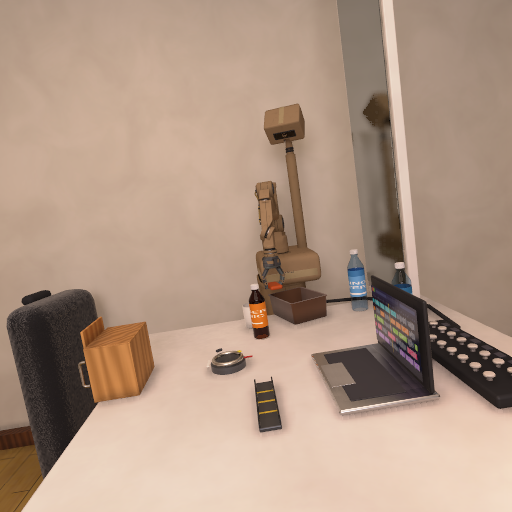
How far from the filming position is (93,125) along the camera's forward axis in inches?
86.18

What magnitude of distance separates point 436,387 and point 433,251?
1.649m

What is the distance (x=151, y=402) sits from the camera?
1.047 metres

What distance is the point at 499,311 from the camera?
2.448m

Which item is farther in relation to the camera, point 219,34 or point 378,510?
point 219,34

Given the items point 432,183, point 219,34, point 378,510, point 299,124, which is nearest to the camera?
point 378,510

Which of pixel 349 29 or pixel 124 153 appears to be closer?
pixel 349 29

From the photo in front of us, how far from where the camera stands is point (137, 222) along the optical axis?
226.8cm

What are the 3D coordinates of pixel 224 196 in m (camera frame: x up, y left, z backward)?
(0.352, 0.186, -2.274)

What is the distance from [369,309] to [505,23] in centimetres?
196.3

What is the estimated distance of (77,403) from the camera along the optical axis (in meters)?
1.884

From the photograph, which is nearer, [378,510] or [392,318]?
[378,510]

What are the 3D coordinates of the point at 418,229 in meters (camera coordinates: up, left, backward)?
(0.162, -0.995, -2.356)

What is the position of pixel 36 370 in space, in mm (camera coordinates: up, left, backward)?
(-520, 997, -1748)

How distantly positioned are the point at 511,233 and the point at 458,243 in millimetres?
339

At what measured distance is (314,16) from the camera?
217.4 centimetres

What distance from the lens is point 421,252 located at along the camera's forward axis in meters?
2.375

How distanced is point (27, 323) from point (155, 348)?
0.683m

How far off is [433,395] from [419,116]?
1902mm

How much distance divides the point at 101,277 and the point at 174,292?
0.440 m

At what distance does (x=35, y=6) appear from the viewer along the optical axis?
2.098 m

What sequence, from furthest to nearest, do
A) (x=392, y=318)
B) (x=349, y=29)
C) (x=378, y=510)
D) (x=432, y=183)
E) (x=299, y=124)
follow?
(x=432, y=183), (x=299, y=124), (x=349, y=29), (x=392, y=318), (x=378, y=510)

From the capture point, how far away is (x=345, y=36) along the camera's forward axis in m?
1.615
